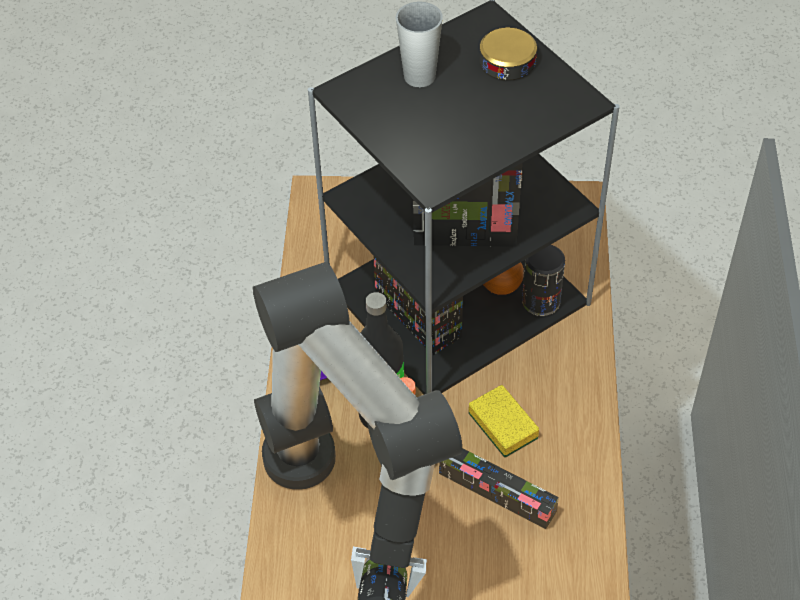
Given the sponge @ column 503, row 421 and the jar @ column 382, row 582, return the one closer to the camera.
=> the jar
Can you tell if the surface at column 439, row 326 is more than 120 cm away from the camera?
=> yes
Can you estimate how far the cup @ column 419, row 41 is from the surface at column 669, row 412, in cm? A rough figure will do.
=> 150 cm
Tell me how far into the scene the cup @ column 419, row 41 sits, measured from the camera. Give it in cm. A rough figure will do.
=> 201 cm
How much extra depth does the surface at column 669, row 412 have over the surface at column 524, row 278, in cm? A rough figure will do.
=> 87 cm
